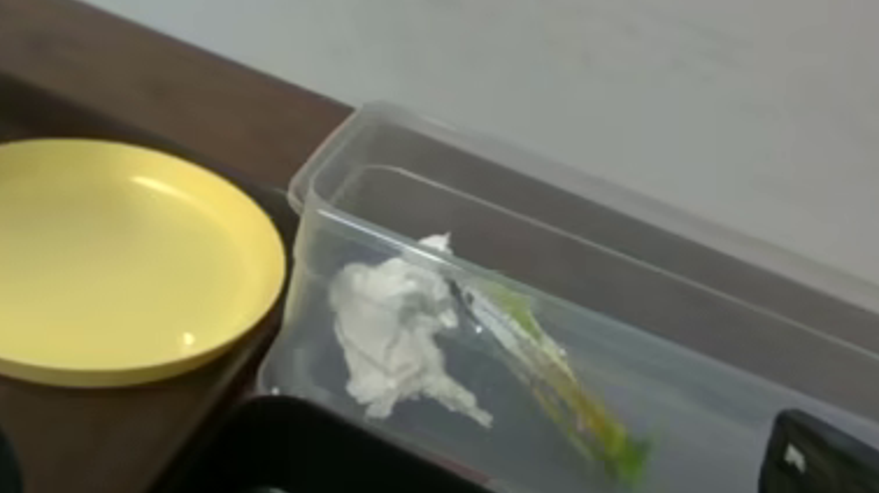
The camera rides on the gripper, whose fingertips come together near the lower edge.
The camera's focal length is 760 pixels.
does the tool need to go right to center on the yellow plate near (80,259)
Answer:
No
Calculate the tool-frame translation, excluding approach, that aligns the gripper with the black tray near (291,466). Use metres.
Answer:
Left by 0.033 m, down by 0.139 m
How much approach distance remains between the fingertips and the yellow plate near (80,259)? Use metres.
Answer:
0.255 m
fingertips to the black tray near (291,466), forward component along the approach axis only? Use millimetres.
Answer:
149 mm
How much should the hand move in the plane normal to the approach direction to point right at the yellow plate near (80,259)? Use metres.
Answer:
Left by 0.147 m, down by 0.107 m
